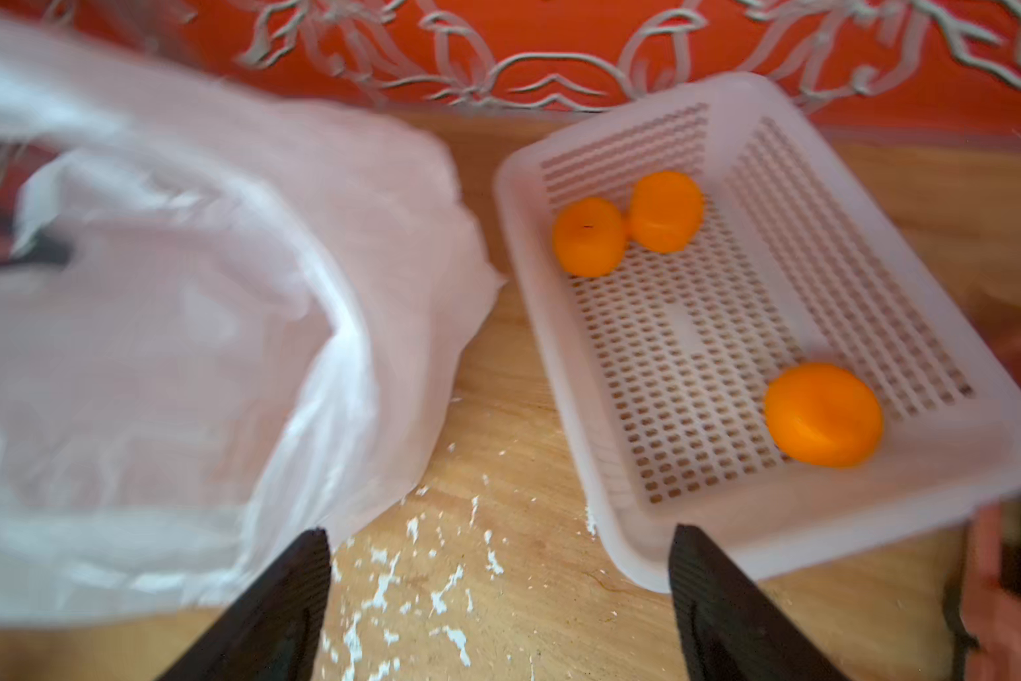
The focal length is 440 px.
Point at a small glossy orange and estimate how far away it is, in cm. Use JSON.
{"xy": [667, 203], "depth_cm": 41.6}
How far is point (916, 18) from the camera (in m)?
0.407
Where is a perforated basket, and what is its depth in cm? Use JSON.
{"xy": [799, 280], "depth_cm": 40.0}
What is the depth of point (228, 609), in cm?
7.1
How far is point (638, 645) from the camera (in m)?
0.335
